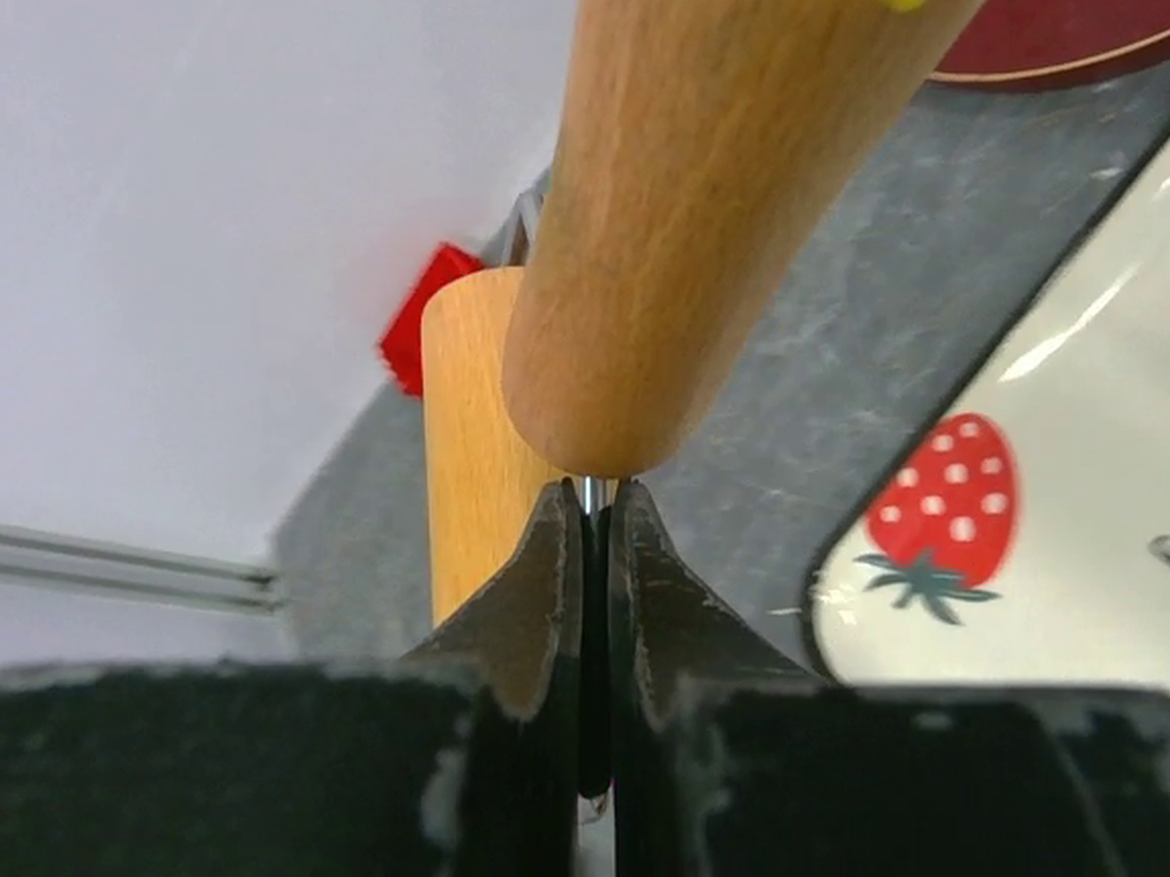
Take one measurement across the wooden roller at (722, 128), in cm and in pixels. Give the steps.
Actual size ≈ 2.5 cm
Edges: (576, 28), (830, 201)
Size in the image = √((830 − 576)² + (201 − 28)²) = 307 px
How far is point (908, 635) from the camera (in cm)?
36.4
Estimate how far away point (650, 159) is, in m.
0.07
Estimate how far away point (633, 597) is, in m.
0.09
